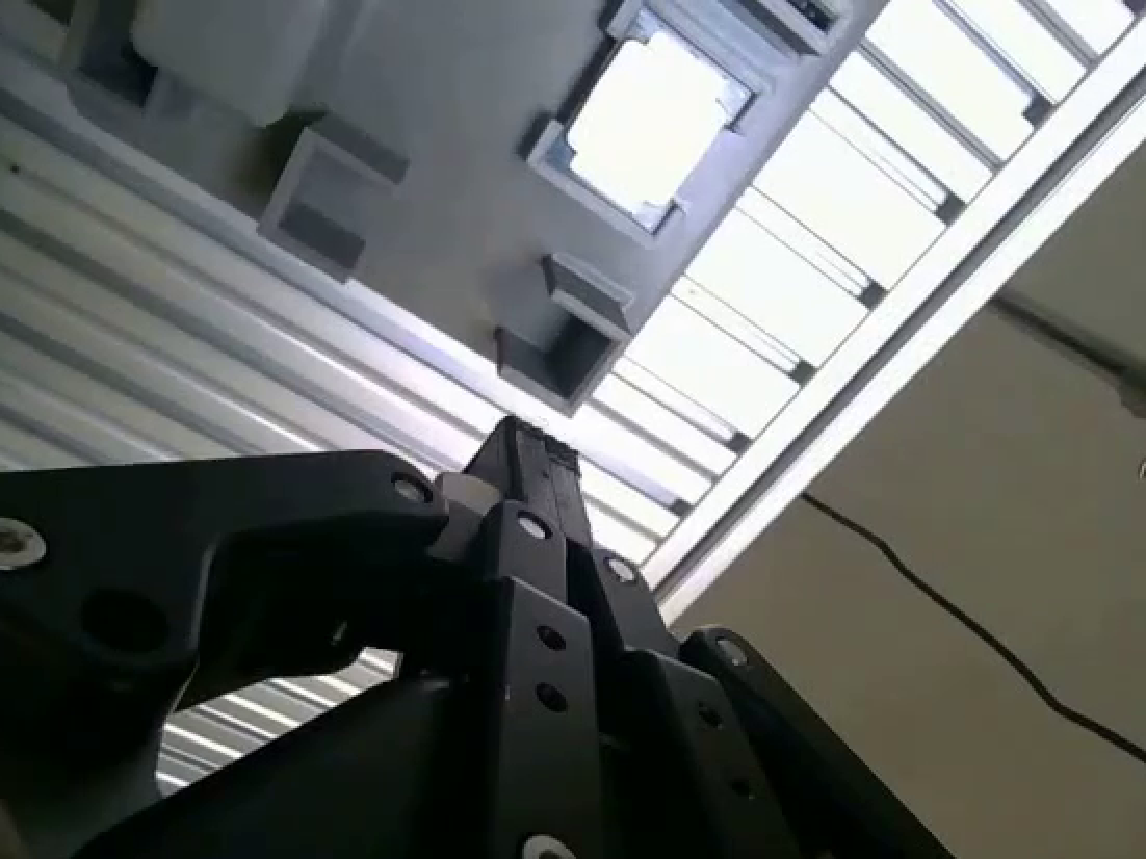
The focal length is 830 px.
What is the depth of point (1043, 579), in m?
1.043
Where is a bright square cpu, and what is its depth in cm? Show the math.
Position in the image: (656, 115)
Edge pixels: (595, 85), (700, 160)
Apparent size = sqrt((700 - 595)^2 + (160 - 85)^2) = 129 px
Actual size ≈ 4.3 cm
Distance from the camera = focal length * actual size / apparent size = 830 * 4.3 / 129 = 27.7 cm
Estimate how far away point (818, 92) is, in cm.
28.0
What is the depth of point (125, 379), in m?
0.338
